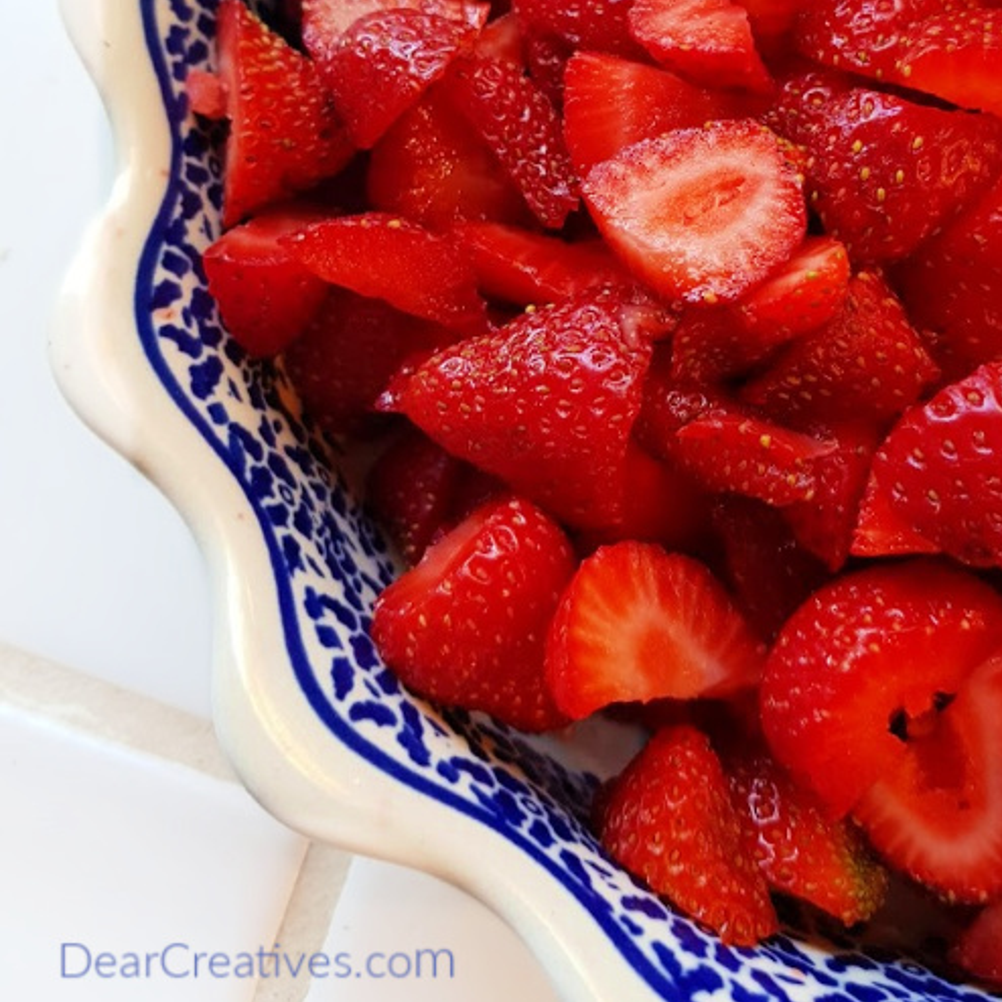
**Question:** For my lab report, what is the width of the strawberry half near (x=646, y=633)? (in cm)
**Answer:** about 2.4cm

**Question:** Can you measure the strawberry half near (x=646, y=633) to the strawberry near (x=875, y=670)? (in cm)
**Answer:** about 2.7cm

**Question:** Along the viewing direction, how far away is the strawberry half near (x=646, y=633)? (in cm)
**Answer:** about 26.1cm

